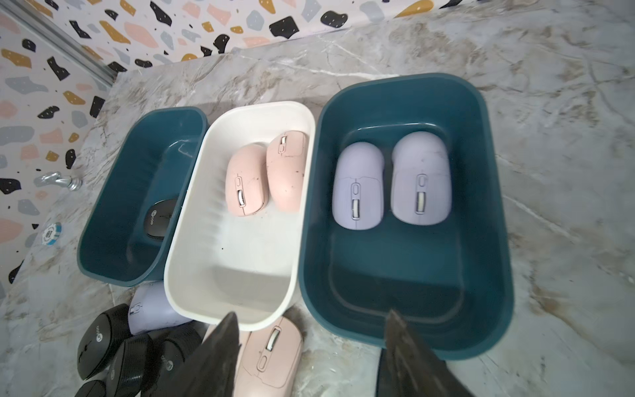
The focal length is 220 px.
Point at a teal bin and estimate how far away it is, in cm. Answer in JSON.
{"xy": [435, 272], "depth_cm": 22.6}
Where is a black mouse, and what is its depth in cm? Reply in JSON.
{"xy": [159, 212], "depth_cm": 32.9}
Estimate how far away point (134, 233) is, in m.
0.366
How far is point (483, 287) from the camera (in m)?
0.186
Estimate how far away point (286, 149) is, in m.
0.291
